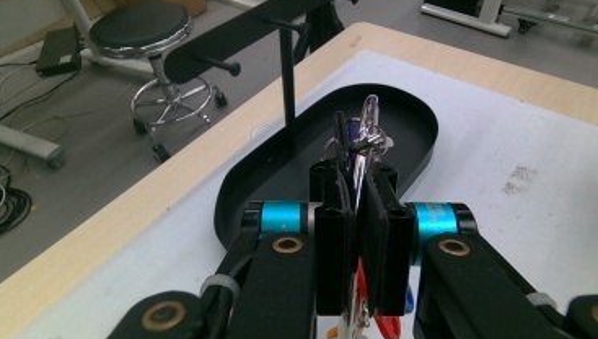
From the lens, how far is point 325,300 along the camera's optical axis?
0.086 metres

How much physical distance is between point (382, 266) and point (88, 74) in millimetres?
2148

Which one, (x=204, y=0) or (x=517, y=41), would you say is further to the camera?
(x=204, y=0)

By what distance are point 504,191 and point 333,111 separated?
226 mm

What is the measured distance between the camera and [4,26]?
1.487 meters

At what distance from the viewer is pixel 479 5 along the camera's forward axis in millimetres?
1810

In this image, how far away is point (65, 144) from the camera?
150.1 centimetres

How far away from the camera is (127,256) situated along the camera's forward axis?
1.175 feet

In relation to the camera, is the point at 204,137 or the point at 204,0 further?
the point at 204,0

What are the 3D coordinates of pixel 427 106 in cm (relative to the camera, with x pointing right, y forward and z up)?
(15.8, 42.8, 7.7)

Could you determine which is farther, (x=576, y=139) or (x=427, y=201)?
(x=576, y=139)

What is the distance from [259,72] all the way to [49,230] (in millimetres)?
1078

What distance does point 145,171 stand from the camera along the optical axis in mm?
1352

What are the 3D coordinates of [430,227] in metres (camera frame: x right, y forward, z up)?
(0.031, 0.081, -0.014)

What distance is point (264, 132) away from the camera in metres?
0.479

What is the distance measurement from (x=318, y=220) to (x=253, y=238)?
16 mm

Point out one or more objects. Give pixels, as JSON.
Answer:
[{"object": "key ring", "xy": [367, 131]}, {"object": "tray", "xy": [240, 199]}]

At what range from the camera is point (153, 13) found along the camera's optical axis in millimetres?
1199
